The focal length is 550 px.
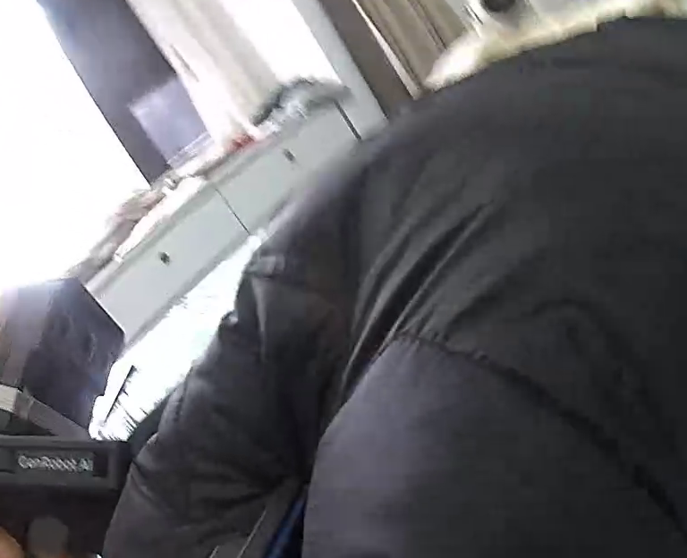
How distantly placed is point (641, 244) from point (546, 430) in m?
0.046

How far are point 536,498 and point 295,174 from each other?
2.057 metres

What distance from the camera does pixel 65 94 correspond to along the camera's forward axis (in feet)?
8.116

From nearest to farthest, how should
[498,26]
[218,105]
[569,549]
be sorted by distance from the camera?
[569,549] < [498,26] < [218,105]

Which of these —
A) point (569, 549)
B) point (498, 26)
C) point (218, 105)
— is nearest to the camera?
point (569, 549)

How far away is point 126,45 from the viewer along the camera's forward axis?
2526 mm

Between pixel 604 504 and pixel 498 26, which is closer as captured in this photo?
pixel 604 504

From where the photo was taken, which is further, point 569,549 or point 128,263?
point 128,263

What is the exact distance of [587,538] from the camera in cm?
7.4

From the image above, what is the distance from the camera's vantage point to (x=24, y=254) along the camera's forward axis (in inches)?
98.20

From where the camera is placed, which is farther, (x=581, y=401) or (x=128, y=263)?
(x=128, y=263)

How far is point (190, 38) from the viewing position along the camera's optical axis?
244.8 centimetres

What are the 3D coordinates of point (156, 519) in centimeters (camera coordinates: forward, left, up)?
(12.3, 4.9, -5.7)

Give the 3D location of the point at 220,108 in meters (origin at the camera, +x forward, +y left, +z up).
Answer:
(2.549, 0.614, 0.824)

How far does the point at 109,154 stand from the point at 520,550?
114.60 inches

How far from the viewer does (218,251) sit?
1.948 m

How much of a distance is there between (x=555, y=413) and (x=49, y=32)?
10.140ft

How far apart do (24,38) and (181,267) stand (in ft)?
5.674

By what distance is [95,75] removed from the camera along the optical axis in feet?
8.190

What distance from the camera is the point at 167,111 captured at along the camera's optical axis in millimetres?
2670

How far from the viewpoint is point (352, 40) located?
83.14 inches

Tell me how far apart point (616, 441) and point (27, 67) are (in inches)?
121.30

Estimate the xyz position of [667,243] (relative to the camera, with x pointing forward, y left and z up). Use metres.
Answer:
(0.099, -0.066, 0.009)
